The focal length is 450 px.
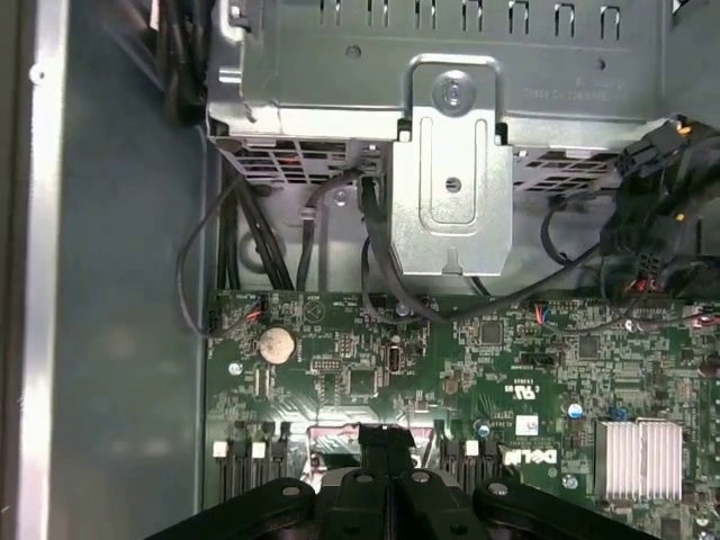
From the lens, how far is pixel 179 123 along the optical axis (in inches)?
7.48

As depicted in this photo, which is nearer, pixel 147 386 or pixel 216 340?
pixel 147 386

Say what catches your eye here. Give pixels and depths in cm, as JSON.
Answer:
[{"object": "heatsink", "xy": [640, 455], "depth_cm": 25.3}]

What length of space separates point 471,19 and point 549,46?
0.033 m

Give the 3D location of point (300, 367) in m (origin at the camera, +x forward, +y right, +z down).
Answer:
(0.255, -0.033, 0.052)

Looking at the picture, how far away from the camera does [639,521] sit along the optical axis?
26.1 centimetres

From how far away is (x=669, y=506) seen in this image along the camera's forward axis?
26.2 cm

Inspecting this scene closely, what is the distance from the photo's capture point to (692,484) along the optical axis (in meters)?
0.262

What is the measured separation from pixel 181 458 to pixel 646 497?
10.39 inches

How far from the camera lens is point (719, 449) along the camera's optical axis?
263 mm

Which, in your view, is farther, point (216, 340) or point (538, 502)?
point (216, 340)

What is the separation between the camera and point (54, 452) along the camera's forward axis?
4.35 inches

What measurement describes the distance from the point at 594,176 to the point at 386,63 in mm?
125

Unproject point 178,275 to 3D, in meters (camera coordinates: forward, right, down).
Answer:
(0.210, -0.085, -0.001)

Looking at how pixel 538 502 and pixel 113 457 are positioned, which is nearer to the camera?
pixel 538 502

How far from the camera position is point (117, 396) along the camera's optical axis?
0.150 metres

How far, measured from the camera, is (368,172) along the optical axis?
215mm

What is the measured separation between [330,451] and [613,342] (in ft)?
0.585
